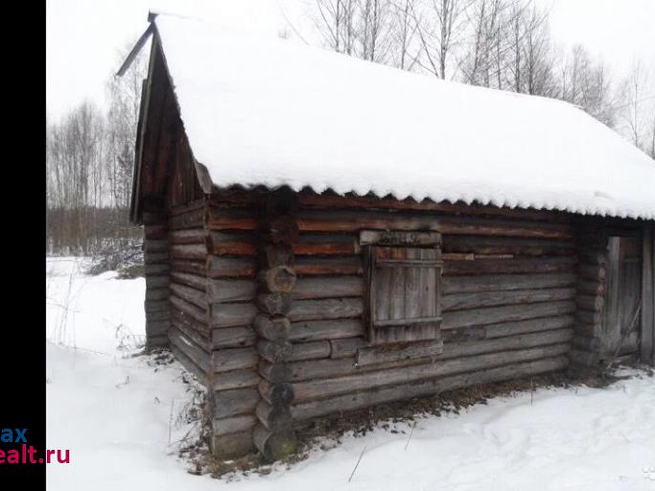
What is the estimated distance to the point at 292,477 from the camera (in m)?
4.21

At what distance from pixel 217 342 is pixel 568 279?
211 inches

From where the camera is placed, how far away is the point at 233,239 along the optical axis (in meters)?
4.63

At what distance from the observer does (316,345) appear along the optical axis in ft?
16.5

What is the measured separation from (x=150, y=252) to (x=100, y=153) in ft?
94.7

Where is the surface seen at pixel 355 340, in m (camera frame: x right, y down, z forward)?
(0.31, 1.08, 5.25)

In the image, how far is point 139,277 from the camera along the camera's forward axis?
1789cm

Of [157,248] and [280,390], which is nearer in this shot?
[280,390]

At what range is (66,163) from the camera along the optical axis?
33082 mm

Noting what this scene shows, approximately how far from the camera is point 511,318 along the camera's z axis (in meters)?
6.50

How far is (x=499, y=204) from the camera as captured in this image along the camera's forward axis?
532 cm

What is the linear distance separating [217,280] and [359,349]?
180cm

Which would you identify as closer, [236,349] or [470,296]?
[236,349]

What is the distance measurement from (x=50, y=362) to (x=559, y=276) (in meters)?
7.33

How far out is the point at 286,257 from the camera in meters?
4.52

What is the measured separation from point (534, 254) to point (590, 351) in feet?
5.64

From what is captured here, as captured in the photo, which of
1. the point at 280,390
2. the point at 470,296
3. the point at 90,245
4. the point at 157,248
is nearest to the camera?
the point at 280,390

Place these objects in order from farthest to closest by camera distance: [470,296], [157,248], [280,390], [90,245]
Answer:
[90,245], [157,248], [470,296], [280,390]

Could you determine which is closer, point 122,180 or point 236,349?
point 236,349

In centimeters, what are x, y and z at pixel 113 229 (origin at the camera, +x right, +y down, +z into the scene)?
(-1070, -79, 2318)

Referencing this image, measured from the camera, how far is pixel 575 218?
6.99 metres

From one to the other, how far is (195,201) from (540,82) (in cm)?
1816

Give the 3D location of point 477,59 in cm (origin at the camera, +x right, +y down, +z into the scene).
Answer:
(598, -742, 1873)
